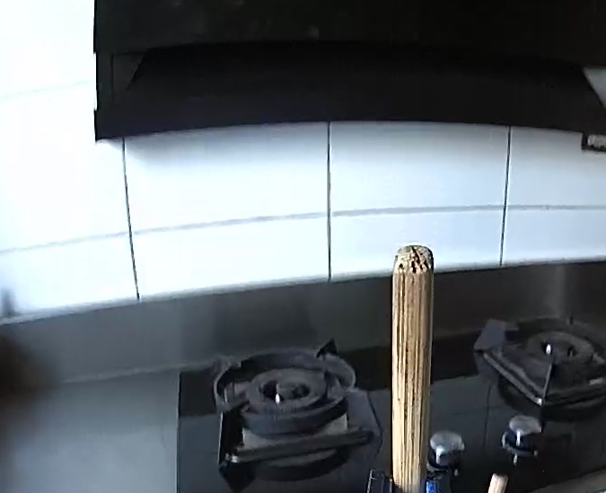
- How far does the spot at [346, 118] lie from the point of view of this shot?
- The distance between the lens and the spot at [346, 118] is 83.7 centimeters.
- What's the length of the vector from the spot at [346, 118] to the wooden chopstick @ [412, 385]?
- Measured in 3D, the distance from the spot at [346, 118] to the wooden chopstick @ [412, 385] is 76.4 centimeters.
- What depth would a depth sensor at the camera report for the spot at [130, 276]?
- The spot at [130, 276] lies at roughly 91.0 centimeters from the camera.
